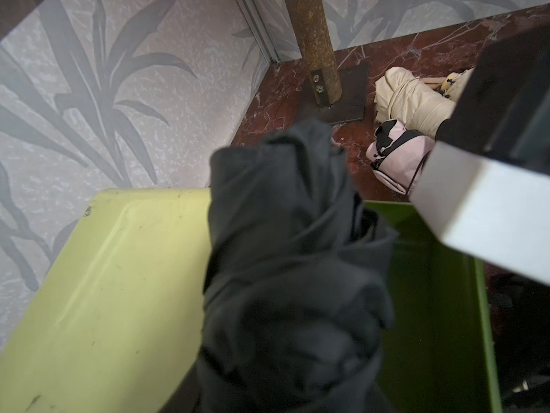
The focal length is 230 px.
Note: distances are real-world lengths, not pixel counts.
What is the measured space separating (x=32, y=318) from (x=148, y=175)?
0.323 meters

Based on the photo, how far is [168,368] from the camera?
0.385 feet

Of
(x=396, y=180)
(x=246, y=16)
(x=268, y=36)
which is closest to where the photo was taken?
(x=396, y=180)

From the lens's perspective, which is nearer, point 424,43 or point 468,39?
point 468,39

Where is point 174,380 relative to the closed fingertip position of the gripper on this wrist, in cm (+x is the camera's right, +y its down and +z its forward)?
(-5.0, 2.9, 1.8)

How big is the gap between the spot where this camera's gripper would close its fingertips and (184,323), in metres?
0.059

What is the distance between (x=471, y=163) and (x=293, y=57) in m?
0.750

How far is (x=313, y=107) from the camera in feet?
1.601

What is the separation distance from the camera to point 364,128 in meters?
0.410

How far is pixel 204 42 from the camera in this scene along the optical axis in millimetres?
527

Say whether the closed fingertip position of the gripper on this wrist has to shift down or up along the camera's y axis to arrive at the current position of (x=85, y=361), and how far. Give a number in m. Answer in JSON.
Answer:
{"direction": "down", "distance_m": 0.038}

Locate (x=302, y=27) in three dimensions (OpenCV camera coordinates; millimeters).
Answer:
(43, -259, 355)

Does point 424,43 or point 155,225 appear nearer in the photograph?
point 155,225

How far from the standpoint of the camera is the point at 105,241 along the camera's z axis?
0.616ft

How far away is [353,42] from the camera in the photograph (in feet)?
1.916

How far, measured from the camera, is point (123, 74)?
16.10 inches

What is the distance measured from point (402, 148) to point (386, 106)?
0.095 metres

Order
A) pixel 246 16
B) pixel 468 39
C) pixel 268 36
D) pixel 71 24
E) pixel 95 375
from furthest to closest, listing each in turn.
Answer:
pixel 268 36
pixel 246 16
pixel 468 39
pixel 71 24
pixel 95 375

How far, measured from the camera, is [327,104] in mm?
461

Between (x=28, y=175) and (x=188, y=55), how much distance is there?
1.165 feet

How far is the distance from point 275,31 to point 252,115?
0.832ft

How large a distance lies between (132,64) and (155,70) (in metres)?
0.041

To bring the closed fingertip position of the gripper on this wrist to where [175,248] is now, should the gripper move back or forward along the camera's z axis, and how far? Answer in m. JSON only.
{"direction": "forward", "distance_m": 0.058}

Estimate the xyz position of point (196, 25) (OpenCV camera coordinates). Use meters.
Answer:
(-0.172, -0.369, 0.504)

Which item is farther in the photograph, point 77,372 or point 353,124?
point 353,124

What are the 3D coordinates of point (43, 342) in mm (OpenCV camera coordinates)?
(-163, 89, 164)

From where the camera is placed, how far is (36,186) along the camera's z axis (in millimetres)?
338
